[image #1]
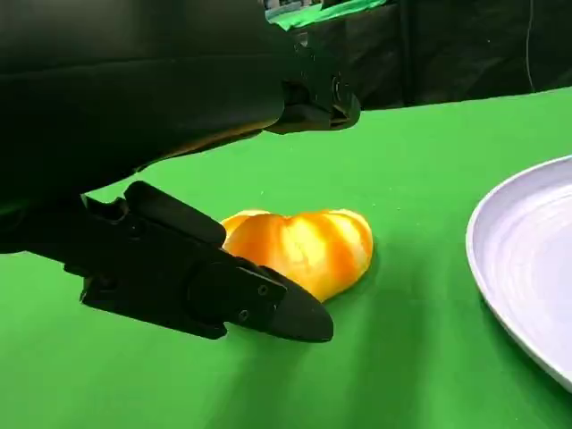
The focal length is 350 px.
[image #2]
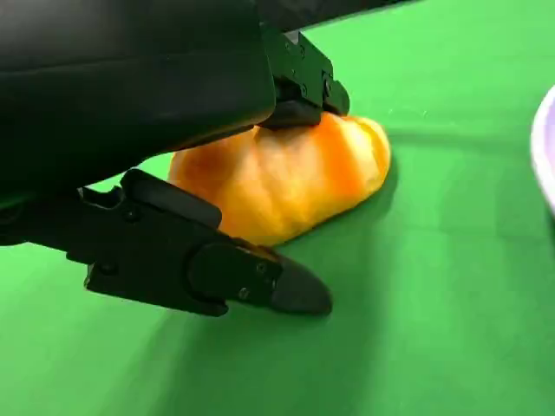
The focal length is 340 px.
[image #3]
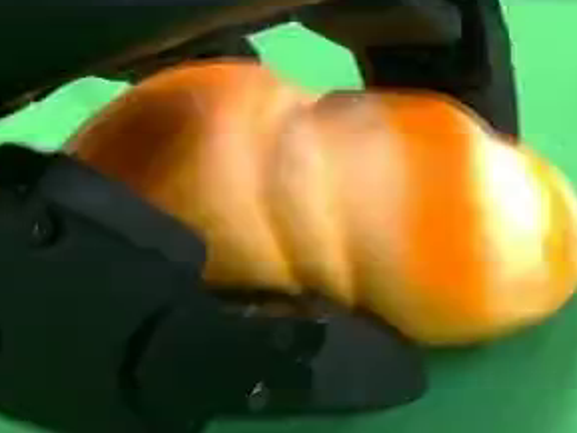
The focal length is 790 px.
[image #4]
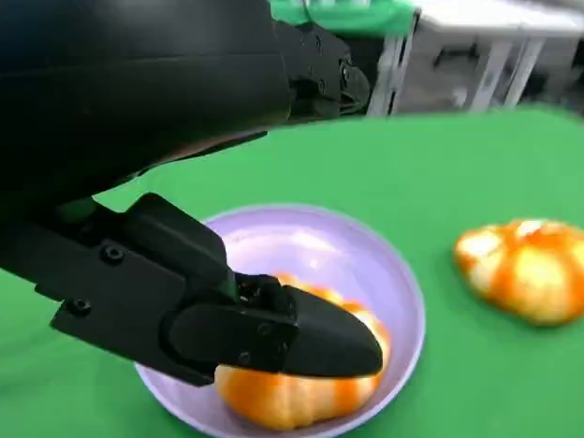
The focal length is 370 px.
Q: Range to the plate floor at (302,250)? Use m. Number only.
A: 0.31
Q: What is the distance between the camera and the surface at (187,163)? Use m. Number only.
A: 0.43
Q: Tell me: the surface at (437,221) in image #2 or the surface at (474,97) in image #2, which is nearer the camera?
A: surface at (437,221) in image #2
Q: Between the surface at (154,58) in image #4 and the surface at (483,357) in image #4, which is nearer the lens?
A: surface at (154,58) in image #4
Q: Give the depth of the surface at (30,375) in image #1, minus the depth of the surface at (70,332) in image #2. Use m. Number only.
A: 0.04
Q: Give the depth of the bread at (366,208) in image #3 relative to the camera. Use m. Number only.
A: 0.13
